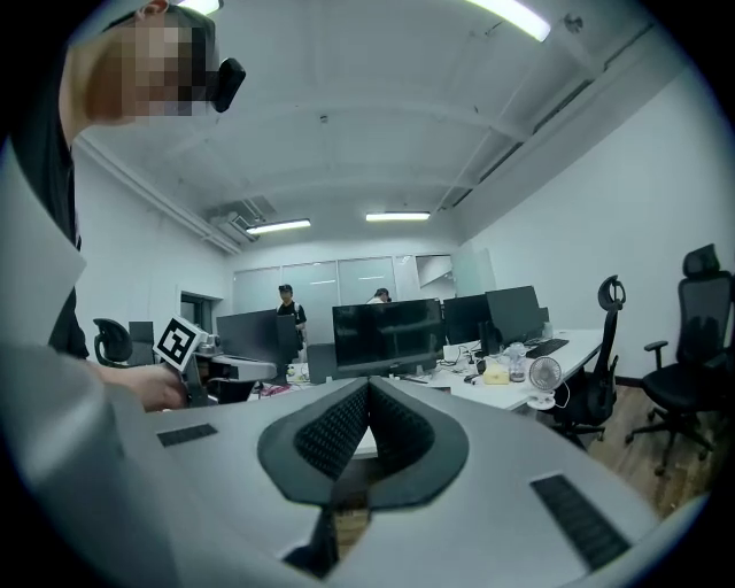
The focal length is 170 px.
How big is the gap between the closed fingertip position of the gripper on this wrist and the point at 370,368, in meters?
0.870

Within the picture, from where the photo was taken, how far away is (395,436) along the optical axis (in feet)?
0.261

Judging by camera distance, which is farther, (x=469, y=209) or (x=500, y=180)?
(x=469, y=209)

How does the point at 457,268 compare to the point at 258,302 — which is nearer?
the point at 258,302

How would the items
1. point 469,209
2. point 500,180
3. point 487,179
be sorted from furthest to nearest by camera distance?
point 469,209 > point 487,179 > point 500,180

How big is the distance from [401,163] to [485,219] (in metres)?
1.932

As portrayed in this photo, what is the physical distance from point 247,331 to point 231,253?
361.0 centimetres

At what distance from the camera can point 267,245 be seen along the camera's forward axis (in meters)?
3.426

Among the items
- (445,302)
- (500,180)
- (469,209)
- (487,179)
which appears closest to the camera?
(445,302)

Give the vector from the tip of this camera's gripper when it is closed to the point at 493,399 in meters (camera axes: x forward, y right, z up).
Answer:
(0.442, 0.503, -0.380)

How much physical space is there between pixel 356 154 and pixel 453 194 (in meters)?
2.442

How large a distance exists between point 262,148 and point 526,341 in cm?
388.1

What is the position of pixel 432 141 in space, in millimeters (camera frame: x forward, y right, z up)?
(2102, 959, 2327)

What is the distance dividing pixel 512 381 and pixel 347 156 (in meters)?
3.295

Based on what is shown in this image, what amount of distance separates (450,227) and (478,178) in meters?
1.296

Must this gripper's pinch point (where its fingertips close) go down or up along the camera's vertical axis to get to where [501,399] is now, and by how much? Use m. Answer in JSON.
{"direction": "down", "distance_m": 0.373}

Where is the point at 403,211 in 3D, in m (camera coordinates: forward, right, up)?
(2.873, 0.587, 1.415)

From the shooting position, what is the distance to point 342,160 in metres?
2.425

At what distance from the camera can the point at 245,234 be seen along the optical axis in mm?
3089

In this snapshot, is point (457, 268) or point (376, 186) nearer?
point (376, 186)

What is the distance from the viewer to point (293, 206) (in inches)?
133.38

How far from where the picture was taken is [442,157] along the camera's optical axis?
7.943ft

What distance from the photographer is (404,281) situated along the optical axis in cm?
357.5

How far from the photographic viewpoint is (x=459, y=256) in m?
3.449

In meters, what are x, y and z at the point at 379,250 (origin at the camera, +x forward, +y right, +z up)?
(3.612, 0.195, 0.871)

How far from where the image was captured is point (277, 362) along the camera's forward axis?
0.718 meters

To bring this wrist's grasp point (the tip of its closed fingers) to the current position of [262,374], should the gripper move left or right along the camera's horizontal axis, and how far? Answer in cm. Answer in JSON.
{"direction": "left", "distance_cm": 16.3}
